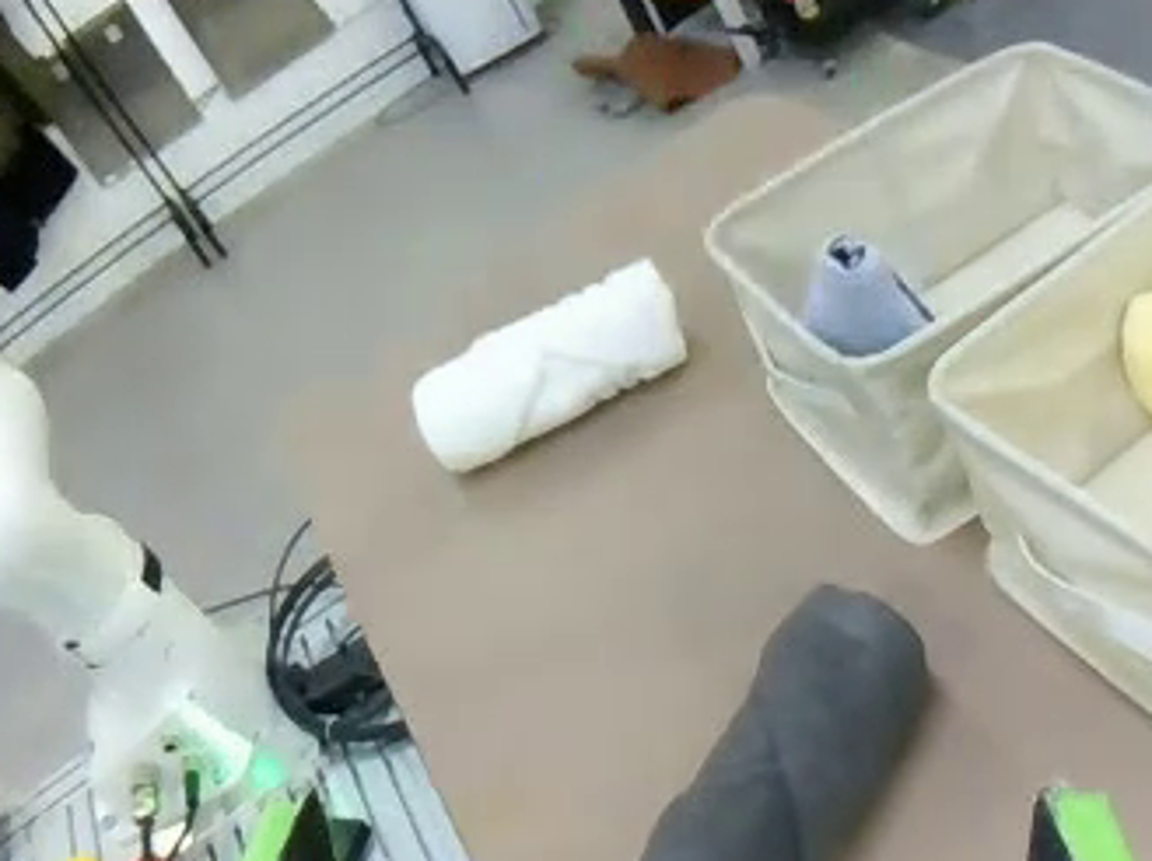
the white towel at pixel [611, 337] grip opening - 3.3 in
length (the white towel at pixel [611, 337]) - 8.4 in
estimated depth of the white towel at pixel [611, 337] - 36.5 in
depth of the dark grey towel at pixel [789, 782] - 22.7 in
